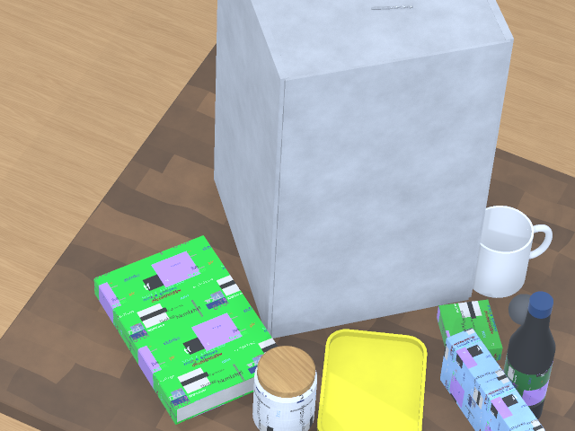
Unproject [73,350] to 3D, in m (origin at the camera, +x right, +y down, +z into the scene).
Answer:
(-0.288, 0.181, 2.955)

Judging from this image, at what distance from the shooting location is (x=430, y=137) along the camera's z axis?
2.749 metres

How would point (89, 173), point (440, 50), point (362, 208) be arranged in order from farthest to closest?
point (89, 173), point (362, 208), point (440, 50)

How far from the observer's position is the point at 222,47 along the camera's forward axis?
2.916 metres

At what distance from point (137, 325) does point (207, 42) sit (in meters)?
1.701

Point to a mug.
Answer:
(506, 251)

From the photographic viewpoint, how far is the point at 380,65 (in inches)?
103.19

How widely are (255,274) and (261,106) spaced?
32.8 centimetres

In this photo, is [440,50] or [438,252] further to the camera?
[438,252]

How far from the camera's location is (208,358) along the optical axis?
2913 millimetres

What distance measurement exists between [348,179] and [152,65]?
1.806 m

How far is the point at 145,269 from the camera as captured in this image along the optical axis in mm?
3006

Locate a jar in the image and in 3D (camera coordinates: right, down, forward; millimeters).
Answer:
(285, 390), at (-3, 222, 2794)

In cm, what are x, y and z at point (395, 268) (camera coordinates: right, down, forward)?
(14.4, 7.1, 293.7)

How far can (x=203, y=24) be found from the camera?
15.094ft

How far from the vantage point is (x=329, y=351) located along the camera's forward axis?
296.7 cm

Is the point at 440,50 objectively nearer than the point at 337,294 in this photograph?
Yes

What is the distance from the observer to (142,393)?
2.914m

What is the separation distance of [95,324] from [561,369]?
2.076ft
